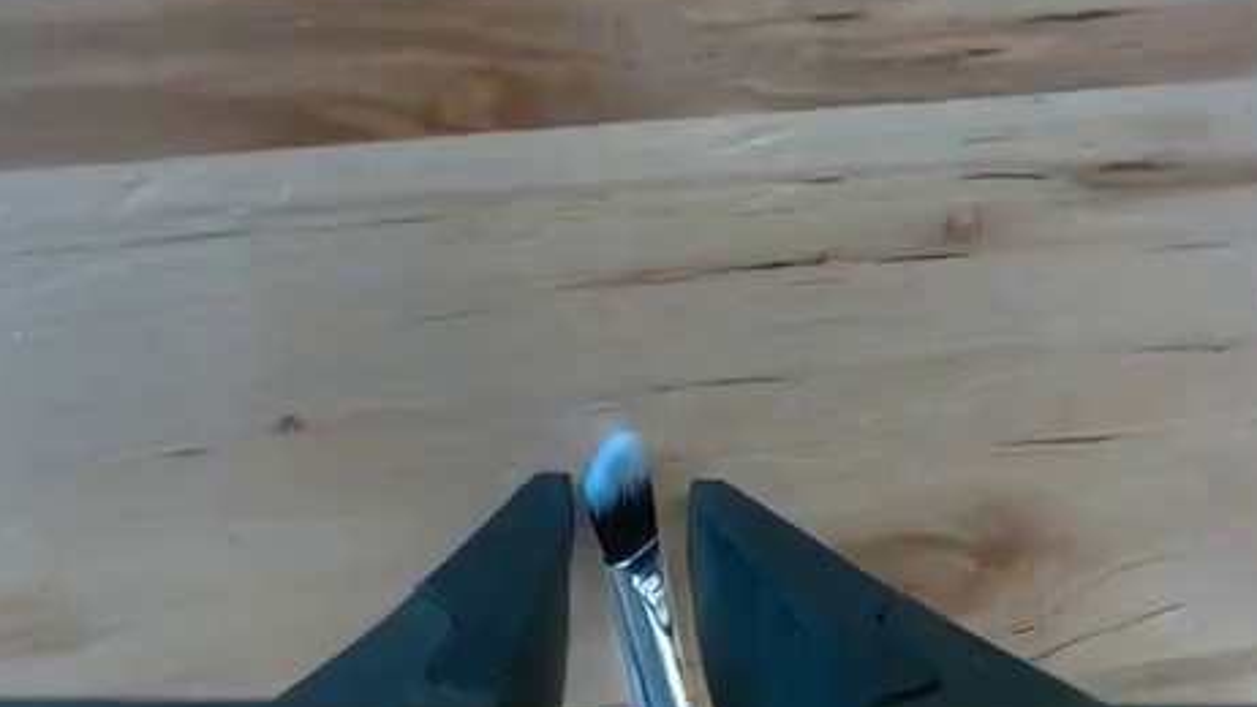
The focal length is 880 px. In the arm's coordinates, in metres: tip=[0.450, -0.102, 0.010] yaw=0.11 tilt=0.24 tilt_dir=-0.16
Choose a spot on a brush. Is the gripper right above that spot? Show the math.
Brush: pixel (635, 610)
Where the gripper would land: (642, 526)
Gap right in the image ≈ -0.004 m
Gap up in the image ≈ -0.007 m
Image right, in the arm's axes = (cos(yaw), sin(yaw)) = (cos(0.11), sin(0.11)) = (0.994, 0.110)
Image up, in the arm's axes = (-sin(yaw), cos(yaw)) = (-0.110, 0.994)
Move = gap right · image right + gap up · image up = -0.004 · (0.994, 0.110) + (-0.007) · (-0.110, 0.994) = (-0.003, -0.007) m
Target = tip + move = (0.450, -0.102) + (-0.003, -0.007) = (0.447, -0.109) m
Distance to move = √((-0.003)² + (-0.007)²) = 0.008 m
Lined up (within 0.02 m)? 0.008 < 0.02, so yes
